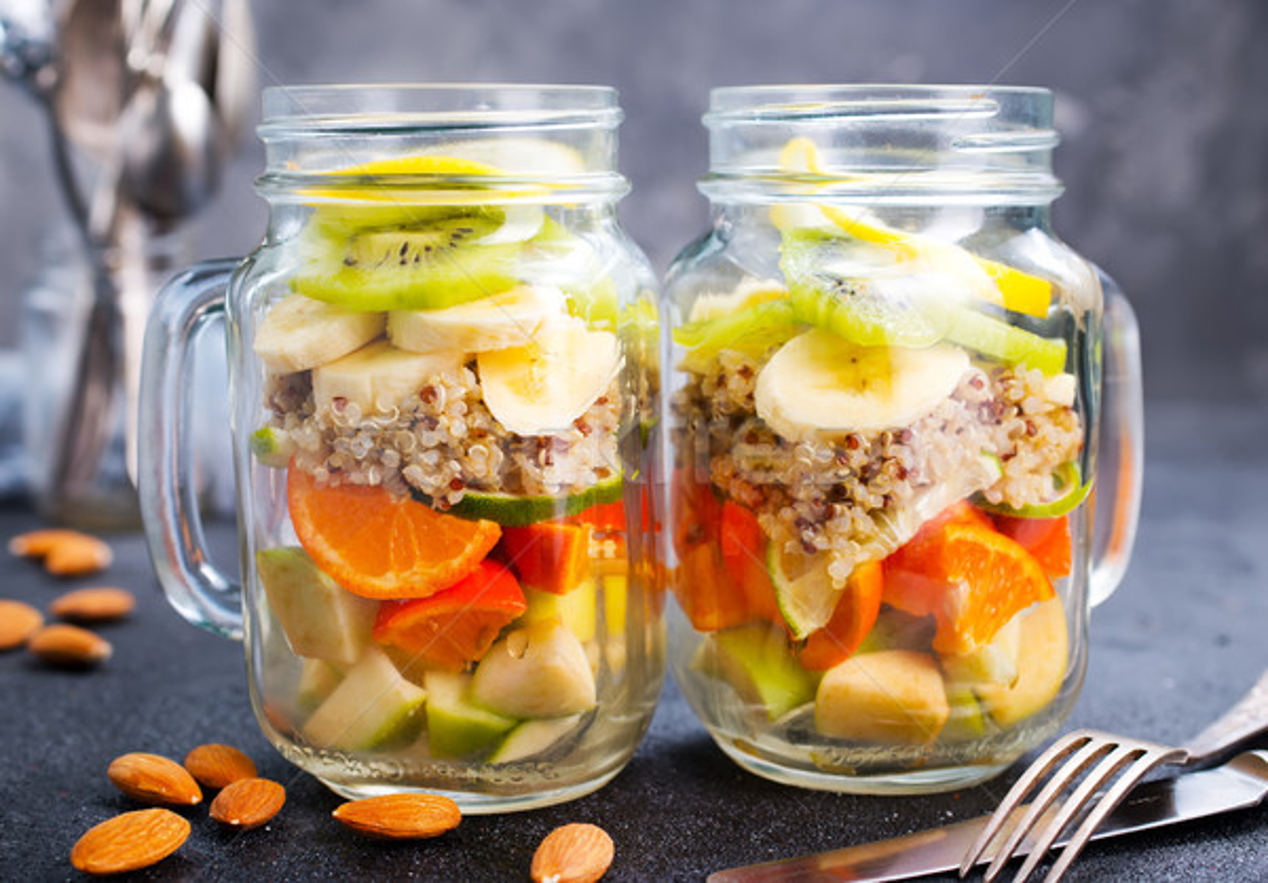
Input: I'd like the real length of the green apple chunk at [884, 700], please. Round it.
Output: About 1 in.
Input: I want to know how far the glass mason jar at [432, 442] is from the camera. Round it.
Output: About 15 in.
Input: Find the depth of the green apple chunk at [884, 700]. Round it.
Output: About 16 in.
